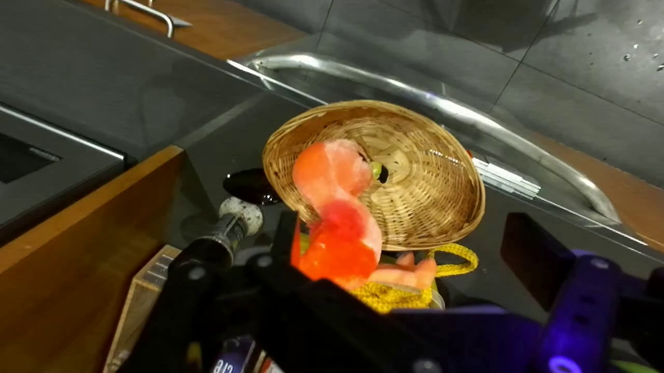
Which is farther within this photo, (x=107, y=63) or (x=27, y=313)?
(x=107, y=63)

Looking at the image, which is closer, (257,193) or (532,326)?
(532,326)

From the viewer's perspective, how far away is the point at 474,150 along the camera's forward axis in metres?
0.488

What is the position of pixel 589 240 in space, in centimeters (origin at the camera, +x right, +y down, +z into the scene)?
(31.0, 6.4, 46.1)

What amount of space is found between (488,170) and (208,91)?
34.3cm

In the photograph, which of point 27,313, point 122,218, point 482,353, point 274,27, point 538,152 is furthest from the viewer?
point 274,27

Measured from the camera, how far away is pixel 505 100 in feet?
2.568

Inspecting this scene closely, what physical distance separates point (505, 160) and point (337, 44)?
1.489 feet

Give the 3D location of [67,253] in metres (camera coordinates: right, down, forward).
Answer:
(-0.232, 0.058, 0.333)

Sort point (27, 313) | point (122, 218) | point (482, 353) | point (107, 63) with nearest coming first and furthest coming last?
1. point (482, 353)
2. point (27, 313)
3. point (122, 218)
4. point (107, 63)

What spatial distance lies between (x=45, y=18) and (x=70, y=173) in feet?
0.600

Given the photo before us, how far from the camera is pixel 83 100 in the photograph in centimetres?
46.9

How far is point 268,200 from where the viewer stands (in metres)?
0.466

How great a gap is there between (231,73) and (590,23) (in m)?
0.669

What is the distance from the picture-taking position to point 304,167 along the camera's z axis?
39.9 cm

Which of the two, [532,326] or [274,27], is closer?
[532,326]

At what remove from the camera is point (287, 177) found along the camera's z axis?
16.58 inches

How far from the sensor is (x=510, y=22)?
0.720m

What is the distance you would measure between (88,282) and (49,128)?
0.685 ft

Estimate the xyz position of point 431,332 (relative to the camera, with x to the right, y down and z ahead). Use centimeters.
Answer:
(2.3, 3.4, 8.8)

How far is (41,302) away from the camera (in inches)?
12.86

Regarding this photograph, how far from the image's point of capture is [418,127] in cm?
38.3

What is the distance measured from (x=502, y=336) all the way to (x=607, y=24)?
0.834m
